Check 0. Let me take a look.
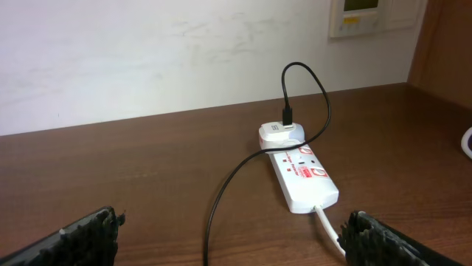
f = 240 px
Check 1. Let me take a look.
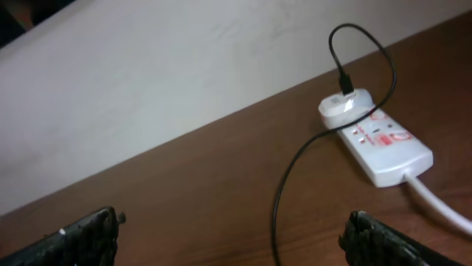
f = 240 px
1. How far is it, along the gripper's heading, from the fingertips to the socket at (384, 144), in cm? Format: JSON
{"result_cm": 18.4}
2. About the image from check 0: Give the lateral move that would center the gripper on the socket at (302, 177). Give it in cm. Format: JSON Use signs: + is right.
{"right_cm": 9.3}
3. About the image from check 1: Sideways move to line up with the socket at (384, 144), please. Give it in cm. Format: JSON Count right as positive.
{"right_cm": 18.0}
